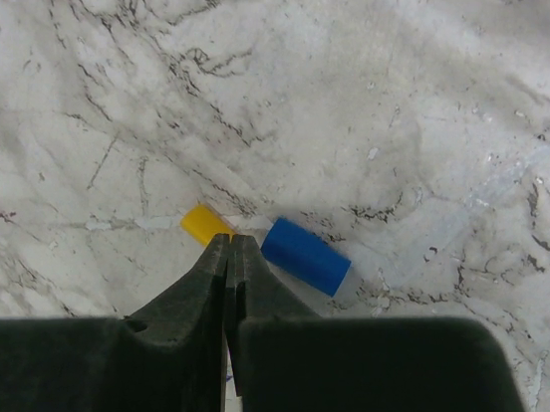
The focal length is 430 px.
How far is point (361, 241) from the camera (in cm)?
15.8
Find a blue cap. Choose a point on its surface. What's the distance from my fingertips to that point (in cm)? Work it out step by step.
Where the fingertips would meet: at (233, 243), depth ≈ 14.9 cm
Blue cap: at (295, 249), depth ≈ 15.8 cm
Ahead = object depth − fingertip depth = 15.8 − 14.9 = 0.9 cm
Right of the fingertips ≈ 2.2 cm
Down from the fingertips ≈ 0.3 cm
Distance = √(ahead² + right² + down²) = √(0.9² + 2.2² + 0.3²) = 2.4 cm
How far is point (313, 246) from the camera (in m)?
0.158
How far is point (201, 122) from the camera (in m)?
0.173
